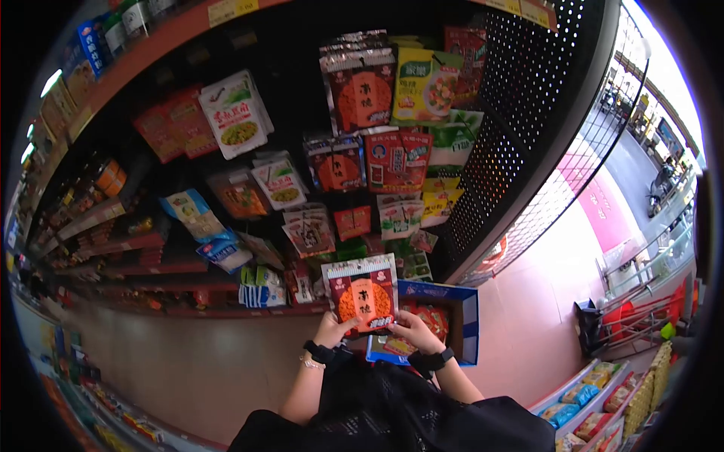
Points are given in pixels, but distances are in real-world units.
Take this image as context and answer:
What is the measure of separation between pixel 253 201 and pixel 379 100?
419mm

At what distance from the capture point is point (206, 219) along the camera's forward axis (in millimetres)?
563

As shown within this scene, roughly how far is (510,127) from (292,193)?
626 mm

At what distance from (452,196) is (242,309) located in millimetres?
1248

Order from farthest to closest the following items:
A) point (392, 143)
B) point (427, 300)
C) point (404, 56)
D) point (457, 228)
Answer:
point (457, 228), point (427, 300), point (392, 143), point (404, 56)

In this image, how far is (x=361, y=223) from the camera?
0.781 m

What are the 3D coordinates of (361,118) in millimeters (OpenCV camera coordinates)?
(7, -203, 404)

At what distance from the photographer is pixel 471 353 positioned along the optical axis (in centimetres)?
53.1

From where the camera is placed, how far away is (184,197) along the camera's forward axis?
493mm

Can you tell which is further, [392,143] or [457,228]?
[457,228]

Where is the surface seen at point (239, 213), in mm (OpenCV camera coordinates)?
(-348, -37, 624)

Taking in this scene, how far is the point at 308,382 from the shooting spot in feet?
1.170

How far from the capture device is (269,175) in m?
0.498

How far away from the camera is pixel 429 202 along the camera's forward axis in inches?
29.32

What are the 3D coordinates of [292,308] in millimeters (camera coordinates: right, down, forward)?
(-348, 445, 1157)

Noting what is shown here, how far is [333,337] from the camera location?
0.407m

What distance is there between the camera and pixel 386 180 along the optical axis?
61.4 cm

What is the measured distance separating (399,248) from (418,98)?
894 mm

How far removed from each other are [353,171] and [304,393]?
525 mm

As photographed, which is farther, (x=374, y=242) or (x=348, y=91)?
(x=374, y=242)

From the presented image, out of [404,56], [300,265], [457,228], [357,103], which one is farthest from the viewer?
[300,265]

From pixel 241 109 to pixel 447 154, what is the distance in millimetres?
551
